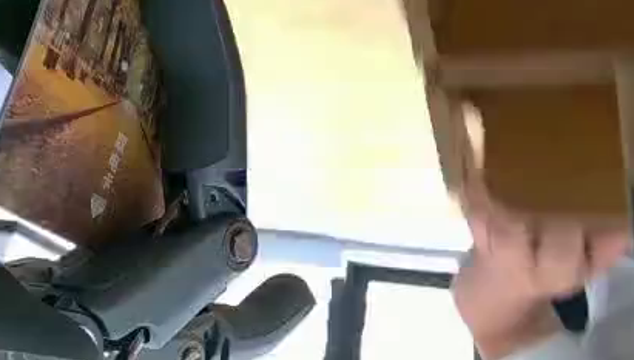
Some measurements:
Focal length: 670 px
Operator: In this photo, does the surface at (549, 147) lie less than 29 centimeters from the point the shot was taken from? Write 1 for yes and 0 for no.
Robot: 1
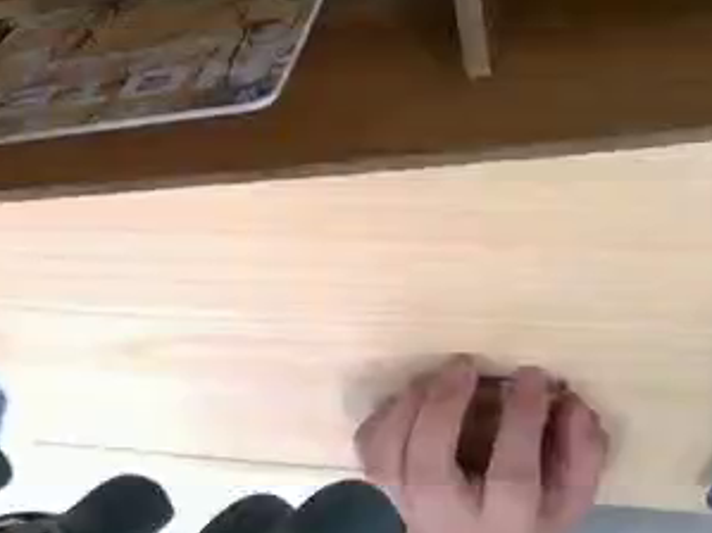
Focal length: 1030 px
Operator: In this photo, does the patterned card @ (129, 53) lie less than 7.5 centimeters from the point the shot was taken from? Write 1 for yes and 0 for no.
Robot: 0
